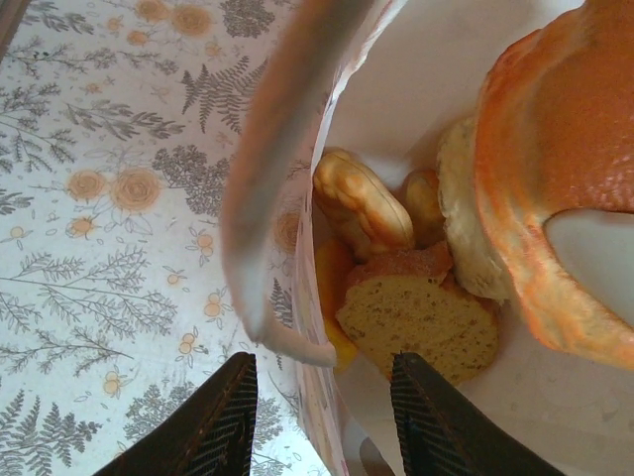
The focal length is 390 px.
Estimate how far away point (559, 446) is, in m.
0.176
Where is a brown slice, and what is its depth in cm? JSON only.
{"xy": [426, 317], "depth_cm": 25.7}
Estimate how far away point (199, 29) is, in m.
0.400
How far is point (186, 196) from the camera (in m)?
0.351
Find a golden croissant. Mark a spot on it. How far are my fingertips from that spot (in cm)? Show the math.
Where the fingertips would meet: at (324, 370), depth ≈ 9.6 cm
Golden croissant: at (362, 203), depth ≈ 26.3 cm
Forward = object depth − fingertip depth = 26.3 − 9.6 = 16.7 cm
Right of the fingertips ≈ 2.8 cm
Down from the fingertips ≈ -5.5 cm
Straight-line distance = √(forward² + right² + down²) = √(16.7² + 2.8² + (-5.5)²) = 17.8 cm
